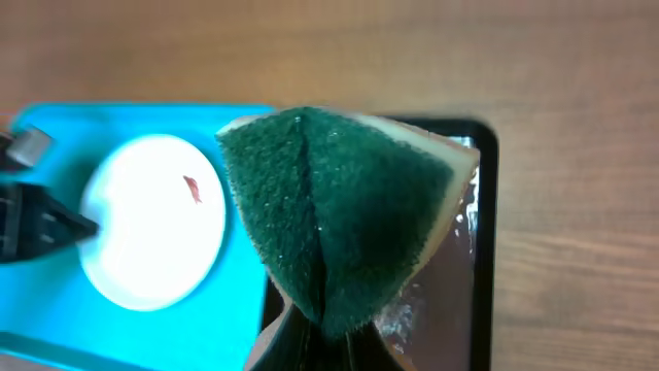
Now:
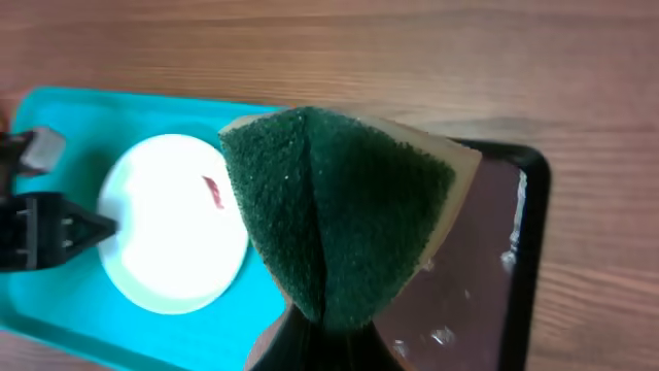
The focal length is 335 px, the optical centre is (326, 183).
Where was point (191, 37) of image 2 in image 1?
[177, 53]
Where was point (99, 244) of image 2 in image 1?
[79, 245]
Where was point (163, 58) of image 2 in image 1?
[152, 72]
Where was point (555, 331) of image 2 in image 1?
[522, 299]
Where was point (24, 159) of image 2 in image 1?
[10, 152]
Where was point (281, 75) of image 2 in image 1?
[258, 81]
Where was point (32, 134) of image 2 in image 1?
[22, 132]
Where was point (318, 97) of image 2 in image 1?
[291, 97]
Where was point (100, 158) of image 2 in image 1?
[87, 165]
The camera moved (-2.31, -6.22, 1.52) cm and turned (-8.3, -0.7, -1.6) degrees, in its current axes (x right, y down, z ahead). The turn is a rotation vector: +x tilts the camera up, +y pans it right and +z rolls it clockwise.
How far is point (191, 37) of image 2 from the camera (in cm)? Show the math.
Same point in image 1: (177, 53)
Lens distortion: small
With the camera's turn undone = (177, 53) rotated by (8.3, 0.7, 1.6) degrees = (176, -10)
Parallax in y = -10 - 37 = -47 px
Pixels from centre = -10 - 183 = -193 px
Depth = (focal length × move down - pixels from centre × move ahead) / parallax = (335 × (-6.22) - (-193) × 1.52) / (-47) = (-2083.7 - (-293.36)) / (-47) = -1790.34 / (-47) = 38.1 cm
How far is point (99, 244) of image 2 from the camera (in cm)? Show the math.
Same point in image 1: (79, 245)
Lens distortion: small
With the camera's turn undone = (79, 245) rotated by (8.3, 0.7, 1.6) degrees = (88, 189)
Parallax in y = 189 - 244 = -55 px
Pixels from centre = 189 - 183 = 6 px
Depth = (focal length × move down - pixels from centre × move ahead) / parallax = (335 × (-6.22) - 6 × 1.52) / (-55) = (-2083.7 - 9.12) / (-55) = -2092.82 / (-55) = 38.1 cm
